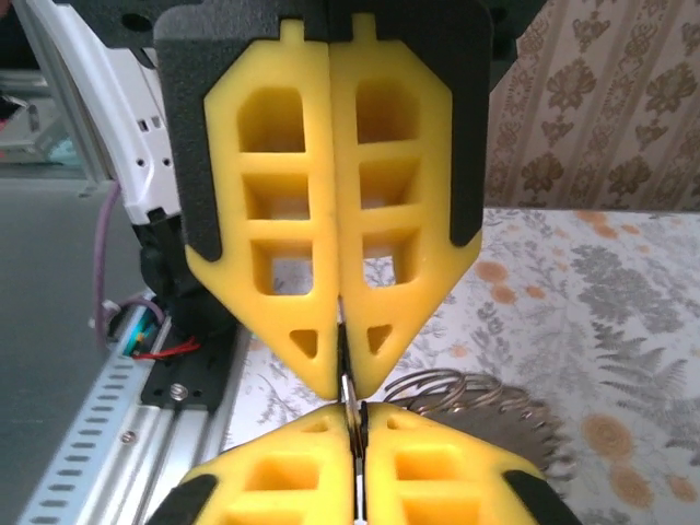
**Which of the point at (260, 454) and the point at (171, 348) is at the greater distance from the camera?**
The point at (171, 348)

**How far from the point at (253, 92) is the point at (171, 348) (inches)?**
15.6 inches

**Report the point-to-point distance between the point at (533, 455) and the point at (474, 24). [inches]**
14.0 inches

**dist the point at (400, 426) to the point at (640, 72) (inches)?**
27.6 inches

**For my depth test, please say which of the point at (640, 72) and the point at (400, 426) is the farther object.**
The point at (640, 72)

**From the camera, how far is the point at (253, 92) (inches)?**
2.6 inches

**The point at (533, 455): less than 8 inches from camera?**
No

